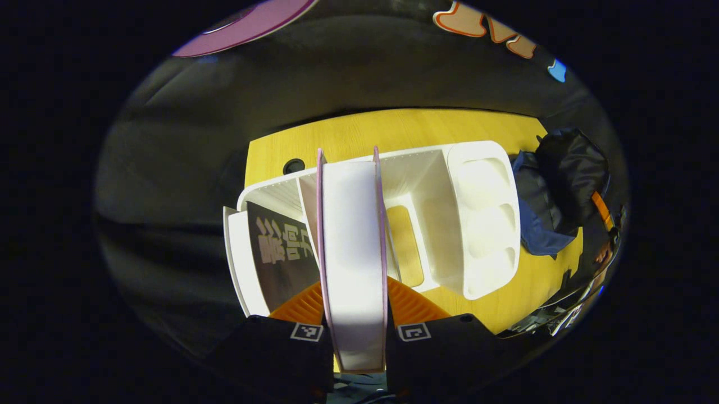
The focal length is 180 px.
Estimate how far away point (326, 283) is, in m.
0.094
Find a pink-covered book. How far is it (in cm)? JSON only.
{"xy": [353, 247], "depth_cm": 9.9}
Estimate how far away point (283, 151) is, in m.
0.384
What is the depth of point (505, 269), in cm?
17.9
